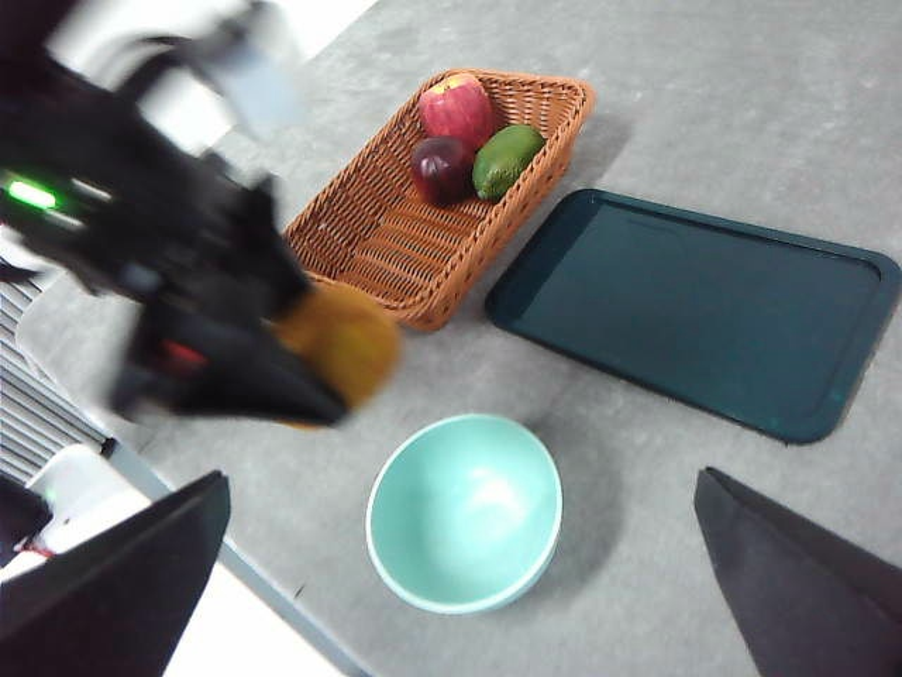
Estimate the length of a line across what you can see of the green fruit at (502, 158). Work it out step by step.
Physical size ≈ 7.4 cm
Edge pixels: (476, 193), (528, 126)
Apparent size = √((528 - 476)² + (193 - 126)²) = 85 px
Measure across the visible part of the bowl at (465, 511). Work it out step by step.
Physical size ≈ 11.8 cm
Edge pixels: (463, 415), (463, 614)
Apparent size = 614 - 415 = 199 px
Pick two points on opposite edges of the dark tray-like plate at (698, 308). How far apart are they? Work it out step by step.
Physical size ≈ 26.9 cm
Edge pixels: (535, 232), (868, 362)
Apparent size = √((868 - 535)² + (362 - 232)²) = 357 px
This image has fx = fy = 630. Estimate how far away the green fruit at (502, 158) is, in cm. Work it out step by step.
Distance from the camera = focal length × physical size / apparent size = 630 × 7.4 / 85 = 54.8 cm
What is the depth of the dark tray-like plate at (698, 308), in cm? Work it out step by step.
Distance from the camera = focal length × physical size / apparent size = 630 × 26.9 / 357 = 47.5 cm
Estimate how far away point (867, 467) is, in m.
0.369
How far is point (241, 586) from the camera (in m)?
0.448
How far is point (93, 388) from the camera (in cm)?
61.8
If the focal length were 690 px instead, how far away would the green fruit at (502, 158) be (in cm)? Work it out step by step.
Distance from the camera = focal length × physical size / apparent size = 690 × 7.4 / 85 = 60.1 cm
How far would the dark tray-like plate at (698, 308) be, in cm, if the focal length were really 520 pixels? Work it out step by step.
Distance from the camera = focal length × physical size / apparent size = 520 × 26.9 / 357 = 39.2 cm
